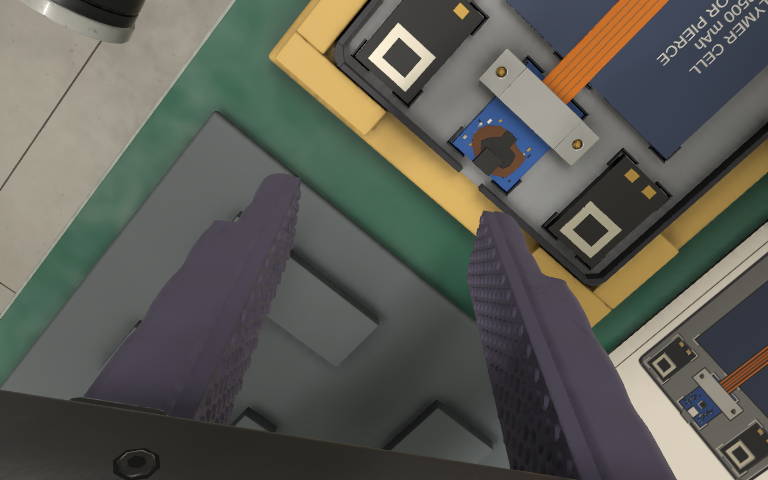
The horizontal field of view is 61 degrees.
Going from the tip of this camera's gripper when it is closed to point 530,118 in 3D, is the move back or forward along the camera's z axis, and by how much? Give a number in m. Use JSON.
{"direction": "forward", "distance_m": 0.054}

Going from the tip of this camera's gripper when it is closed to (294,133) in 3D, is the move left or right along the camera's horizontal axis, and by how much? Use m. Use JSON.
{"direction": "left", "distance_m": 0.040}

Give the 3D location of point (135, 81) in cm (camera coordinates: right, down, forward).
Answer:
(-39.4, -25.2, 103.3)

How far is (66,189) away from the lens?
43.48 inches

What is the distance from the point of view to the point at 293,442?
7.6cm

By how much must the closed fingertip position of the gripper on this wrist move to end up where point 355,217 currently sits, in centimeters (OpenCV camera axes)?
(-1.4, -0.7, 9.5)

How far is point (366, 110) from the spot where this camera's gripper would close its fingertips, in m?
0.077

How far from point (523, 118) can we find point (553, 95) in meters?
0.014

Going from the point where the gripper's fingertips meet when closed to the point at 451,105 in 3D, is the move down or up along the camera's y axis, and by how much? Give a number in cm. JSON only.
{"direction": "up", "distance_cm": 5.2}

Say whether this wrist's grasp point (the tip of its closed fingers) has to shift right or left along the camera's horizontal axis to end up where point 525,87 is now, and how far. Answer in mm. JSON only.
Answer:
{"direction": "right", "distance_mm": 55}

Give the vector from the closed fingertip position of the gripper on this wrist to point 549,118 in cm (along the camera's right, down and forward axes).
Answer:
(6.6, -4.5, 5.4)

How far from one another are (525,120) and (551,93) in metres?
0.014

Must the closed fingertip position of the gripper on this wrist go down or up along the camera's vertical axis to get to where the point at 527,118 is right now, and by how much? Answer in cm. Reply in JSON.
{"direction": "up", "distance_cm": 4.5}

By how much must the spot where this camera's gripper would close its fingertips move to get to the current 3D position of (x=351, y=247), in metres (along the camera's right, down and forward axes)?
(-0.016, 0.007, 0.096)

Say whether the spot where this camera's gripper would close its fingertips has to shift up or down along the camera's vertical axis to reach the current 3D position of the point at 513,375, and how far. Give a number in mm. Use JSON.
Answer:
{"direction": "down", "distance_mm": 33}

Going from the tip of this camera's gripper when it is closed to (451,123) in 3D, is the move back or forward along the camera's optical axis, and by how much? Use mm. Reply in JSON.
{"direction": "forward", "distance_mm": 62}

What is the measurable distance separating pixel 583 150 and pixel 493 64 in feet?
0.171

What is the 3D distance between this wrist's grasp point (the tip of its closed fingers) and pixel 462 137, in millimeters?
80

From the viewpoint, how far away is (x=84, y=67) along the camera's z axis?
3.368 ft

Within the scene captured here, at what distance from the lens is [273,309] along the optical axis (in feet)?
1.010
